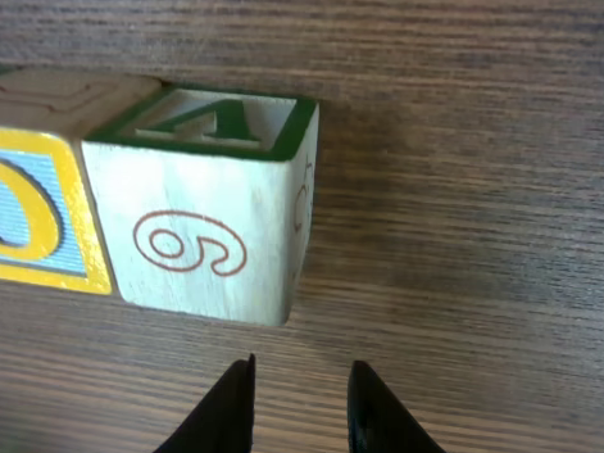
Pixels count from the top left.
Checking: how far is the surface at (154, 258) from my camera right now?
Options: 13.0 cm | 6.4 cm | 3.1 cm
6.4 cm
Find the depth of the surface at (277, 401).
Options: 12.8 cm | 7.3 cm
12.8 cm
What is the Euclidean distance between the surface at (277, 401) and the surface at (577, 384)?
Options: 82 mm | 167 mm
82 mm
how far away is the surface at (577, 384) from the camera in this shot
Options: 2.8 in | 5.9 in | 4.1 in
4.1 in
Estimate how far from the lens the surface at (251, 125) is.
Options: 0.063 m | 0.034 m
0.063 m
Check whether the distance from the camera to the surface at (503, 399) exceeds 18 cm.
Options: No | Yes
No
